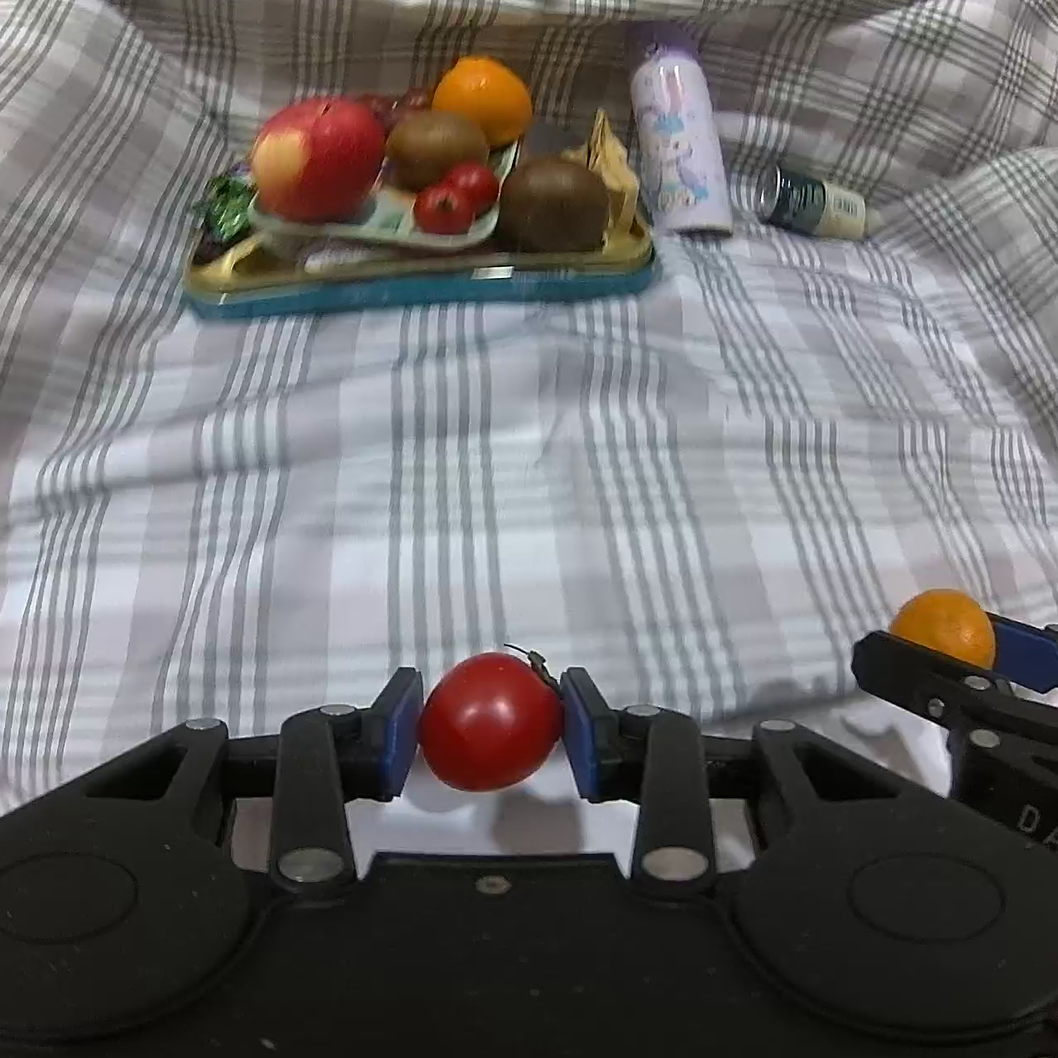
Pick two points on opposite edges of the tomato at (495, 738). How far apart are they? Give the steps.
True span ≈ 3.2 cm
Opposite edges: (473, 655), (509, 787)
Span in pixels = √((509 - 473)² + (787 - 655)²) = 137 px
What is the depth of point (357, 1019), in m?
0.039
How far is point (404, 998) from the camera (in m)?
0.042
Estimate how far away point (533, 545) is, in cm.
27.9
